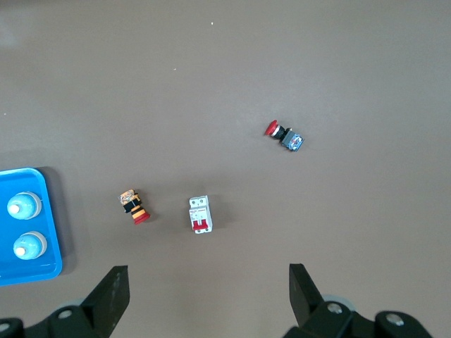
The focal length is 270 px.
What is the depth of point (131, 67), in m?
0.606
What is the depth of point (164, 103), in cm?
61.2
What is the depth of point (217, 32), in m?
0.595
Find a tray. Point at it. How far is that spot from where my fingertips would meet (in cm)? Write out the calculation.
Where the fingertips would meet: pixel (209, 269), depth ≈ 16.4 cm
Tray: pixel (16, 270), depth ≈ 64.8 cm
Forward = object depth - fingertip depth = 64.8 - 16.4 = 48.4 cm
Right of the fingertips ≈ -49.4 cm
Down from the fingertips ≈ 18.2 cm
Total distance = √(forward² + right² + down²) = √(48.4² + (-49.4)² + 18.2²) = 71.5 cm
